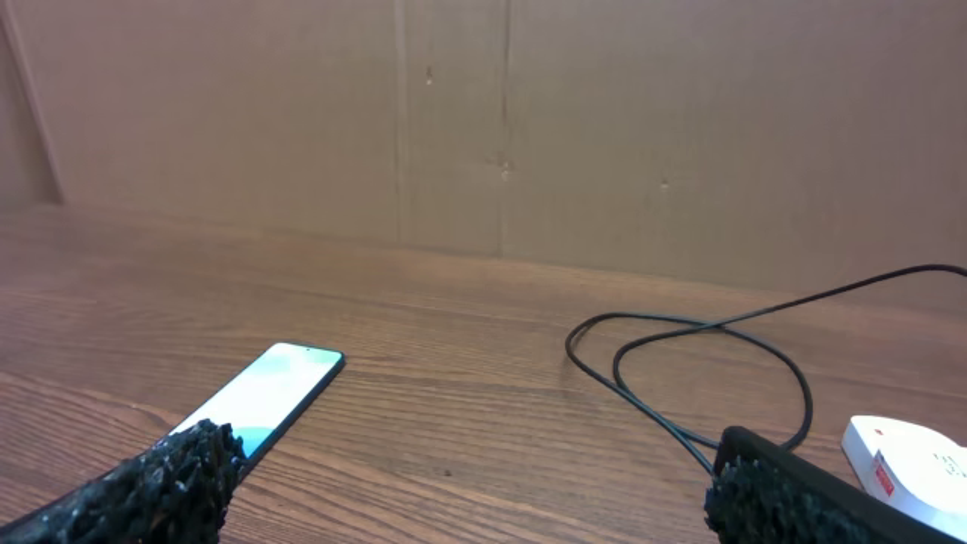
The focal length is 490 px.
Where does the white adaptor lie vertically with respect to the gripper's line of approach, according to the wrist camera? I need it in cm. down by 13.5 centimetres
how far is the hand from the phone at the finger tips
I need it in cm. ~33.7 centimetres
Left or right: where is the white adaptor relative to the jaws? right
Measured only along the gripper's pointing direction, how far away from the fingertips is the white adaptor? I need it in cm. ~12.8 centimetres
